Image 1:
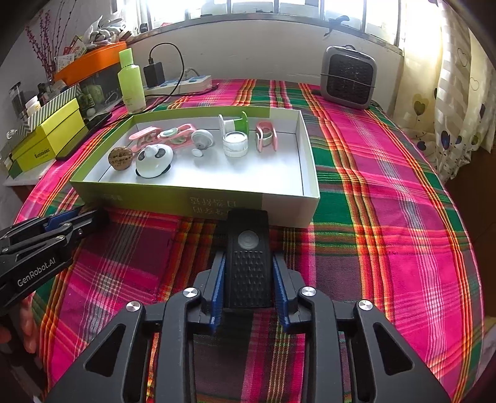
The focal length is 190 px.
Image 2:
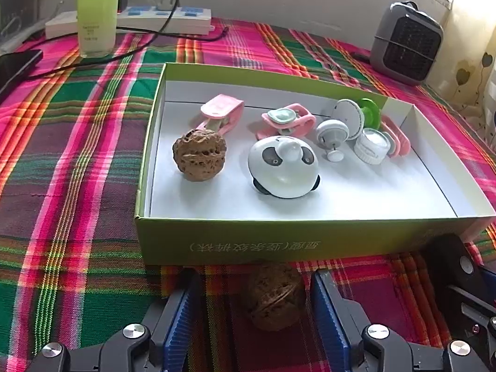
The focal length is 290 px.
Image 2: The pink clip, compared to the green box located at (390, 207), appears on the left side in the image.
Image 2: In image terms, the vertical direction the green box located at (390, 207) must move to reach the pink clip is up.
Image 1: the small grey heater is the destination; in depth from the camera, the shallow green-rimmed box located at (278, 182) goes farther
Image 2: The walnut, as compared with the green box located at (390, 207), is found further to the left in the image.
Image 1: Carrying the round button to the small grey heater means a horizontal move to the right in the frame.
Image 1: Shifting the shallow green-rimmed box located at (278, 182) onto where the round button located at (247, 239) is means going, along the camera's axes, 2.9 cm left, 4.3 cm down and 5.8 cm back.
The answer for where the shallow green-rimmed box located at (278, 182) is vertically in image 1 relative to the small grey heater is down.
